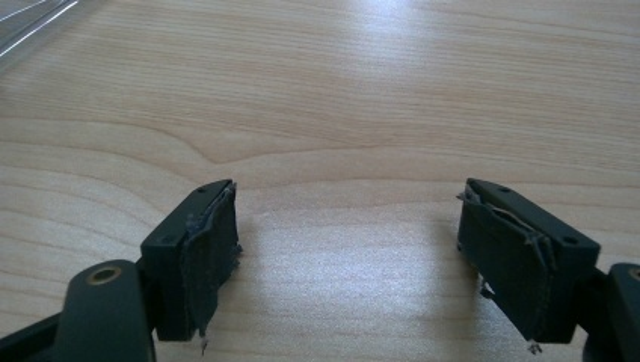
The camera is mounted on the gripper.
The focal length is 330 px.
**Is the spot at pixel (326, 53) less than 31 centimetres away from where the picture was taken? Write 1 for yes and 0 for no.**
1

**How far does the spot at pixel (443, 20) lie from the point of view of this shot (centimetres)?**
roughly 17.7 centimetres

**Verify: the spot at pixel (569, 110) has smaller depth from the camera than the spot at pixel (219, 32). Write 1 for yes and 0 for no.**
1

